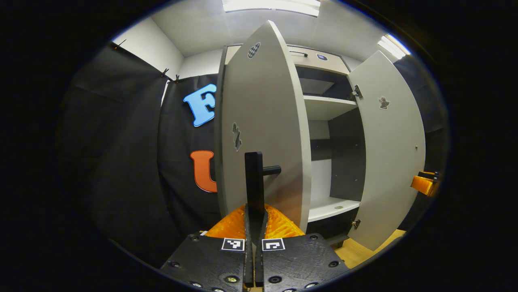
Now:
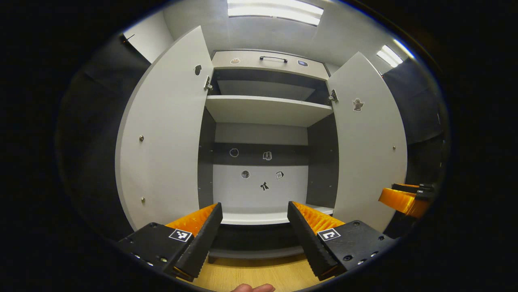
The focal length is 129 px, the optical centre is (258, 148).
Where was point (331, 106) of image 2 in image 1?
[355, 101]
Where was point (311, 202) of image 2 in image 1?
[336, 195]
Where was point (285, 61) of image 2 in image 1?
[305, 55]
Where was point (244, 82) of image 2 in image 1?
hidden
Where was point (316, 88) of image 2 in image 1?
[335, 82]
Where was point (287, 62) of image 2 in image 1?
[307, 56]
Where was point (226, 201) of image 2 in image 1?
hidden
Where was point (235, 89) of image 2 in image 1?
hidden
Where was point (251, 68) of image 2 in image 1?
hidden
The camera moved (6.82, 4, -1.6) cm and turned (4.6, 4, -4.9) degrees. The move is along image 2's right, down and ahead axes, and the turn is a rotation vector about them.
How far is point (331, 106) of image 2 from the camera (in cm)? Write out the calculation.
Match in image 1: (355, 101)
Lens distortion: too large to triangulate
Estimated depth: about 38.8 cm
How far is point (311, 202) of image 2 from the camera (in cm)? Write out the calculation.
Match in image 1: (336, 195)
Lens distortion: too large to triangulate
Estimated depth: about 52.5 cm
